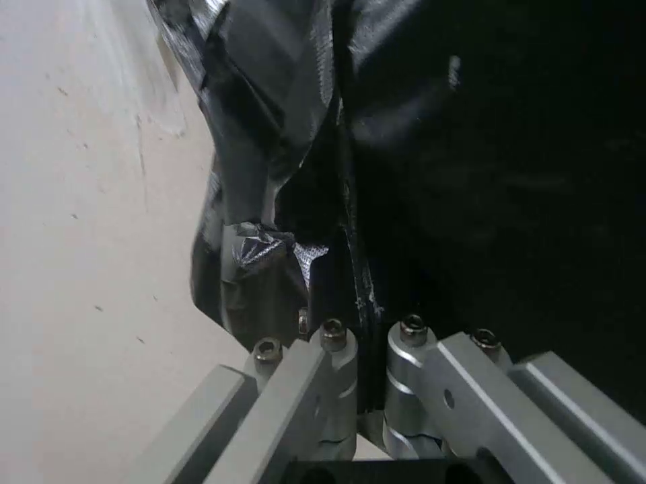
Which is the more distant of the point at <85, 210> and the point at <215, 82>?
A. the point at <215, 82>
B. the point at <85, 210>
=> B
Less than 0.07 m between the lens and the point at <219, 107>?
A. No
B. Yes
=> A
is the point at <105, 58> behind the point at <54, 237> depth-wise
A. No
B. Yes
=> A
Please compute the straight-line distance between the point at <105, 58> and the point at <85, 210>.
A. 0.125 m
B. 0.207 m
C. 0.076 m
D. 0.046 m
=> C
So how far is the point at <243, 247> from the point at <240, 85>?
A. 0.028 m
B. 0.048 m
=> B
How far from the camera would you say the point at <243, 247> is?
A. 0.431 m
B. 0.134 m
C. 0.240 m
=> B
How far does the point at <240, 85> lie from the point of view of this shot?
A. 0.061 m
B. 0.117 m
C. 0.225 m
D. 0.032 m
=> B
